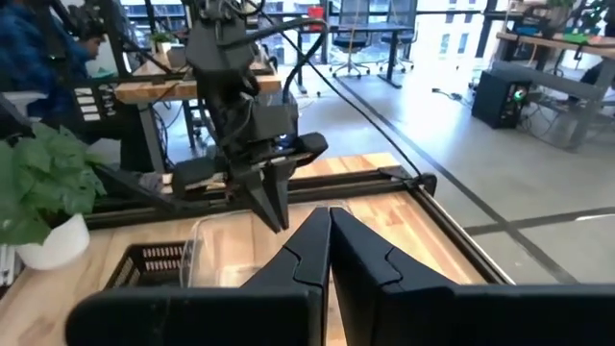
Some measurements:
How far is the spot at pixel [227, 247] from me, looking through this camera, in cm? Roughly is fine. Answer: 55 centimetres
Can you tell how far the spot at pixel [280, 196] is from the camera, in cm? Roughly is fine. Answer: 36 centimetres
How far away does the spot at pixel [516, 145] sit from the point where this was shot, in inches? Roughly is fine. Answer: 111 inches
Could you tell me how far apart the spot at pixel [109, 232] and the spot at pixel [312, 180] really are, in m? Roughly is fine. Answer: 0.42 metres
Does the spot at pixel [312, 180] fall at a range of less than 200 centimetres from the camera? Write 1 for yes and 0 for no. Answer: 1
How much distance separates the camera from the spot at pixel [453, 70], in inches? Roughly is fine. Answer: 193 inches
